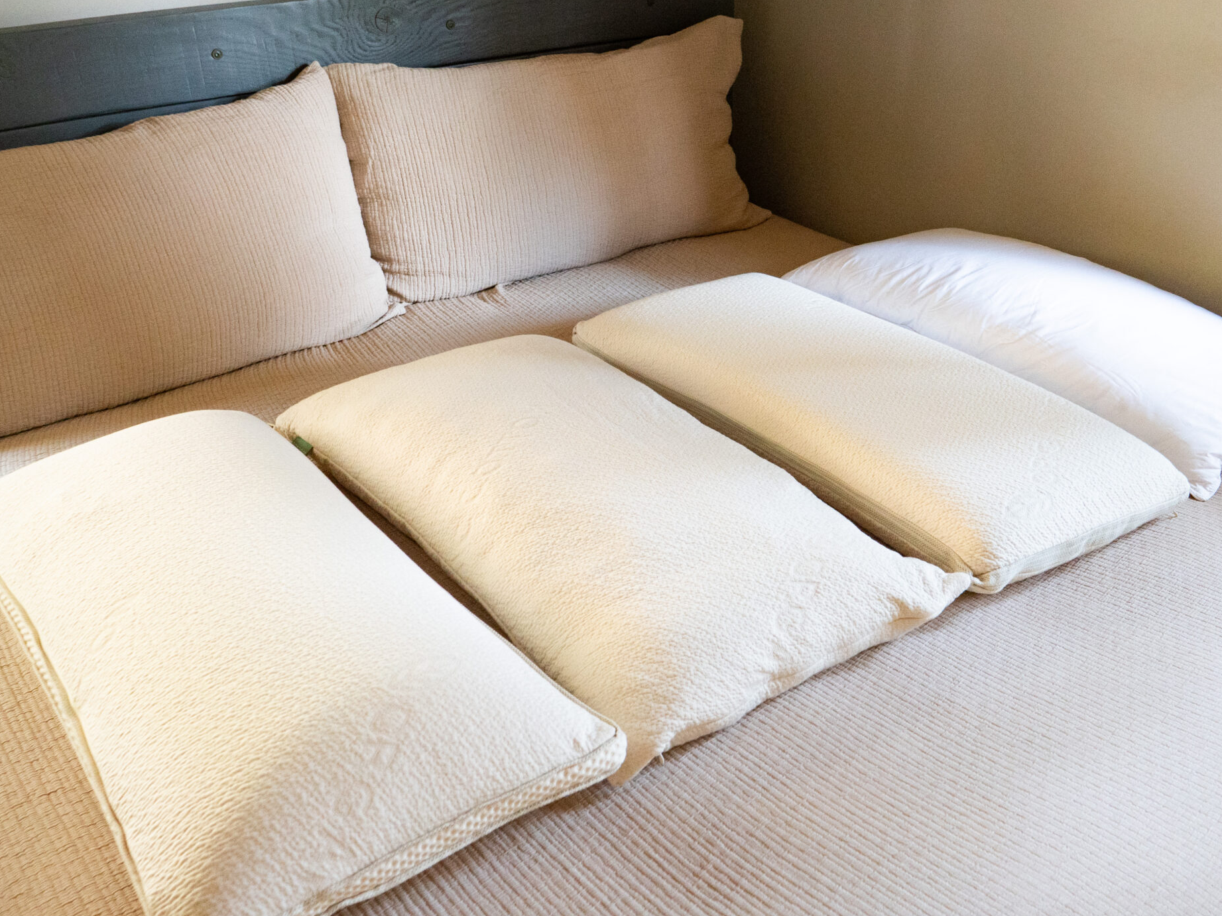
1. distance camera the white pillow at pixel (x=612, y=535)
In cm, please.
138.7 cm
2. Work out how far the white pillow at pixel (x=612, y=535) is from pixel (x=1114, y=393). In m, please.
0.605 m
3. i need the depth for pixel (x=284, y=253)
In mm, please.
1848 mm
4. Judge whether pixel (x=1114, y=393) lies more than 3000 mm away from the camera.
no
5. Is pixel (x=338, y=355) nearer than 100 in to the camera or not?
yes
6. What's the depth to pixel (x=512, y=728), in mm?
1215 mm
